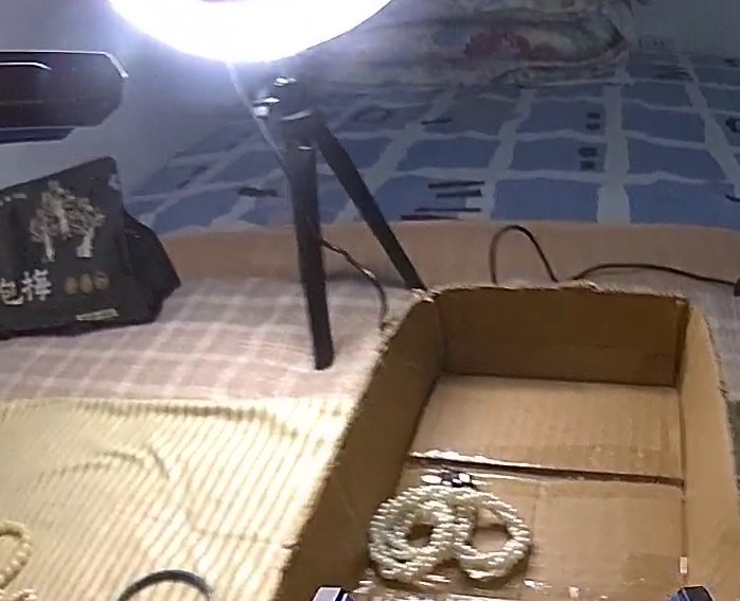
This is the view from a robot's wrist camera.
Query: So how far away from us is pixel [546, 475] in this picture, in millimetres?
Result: 325 mm
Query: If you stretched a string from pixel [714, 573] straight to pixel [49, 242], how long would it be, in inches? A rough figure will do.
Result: 23 in
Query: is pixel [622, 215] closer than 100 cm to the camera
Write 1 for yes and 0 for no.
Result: 1
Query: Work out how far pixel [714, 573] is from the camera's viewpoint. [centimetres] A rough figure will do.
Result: 22 cm
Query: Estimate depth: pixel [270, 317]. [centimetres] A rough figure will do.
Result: 53 cm
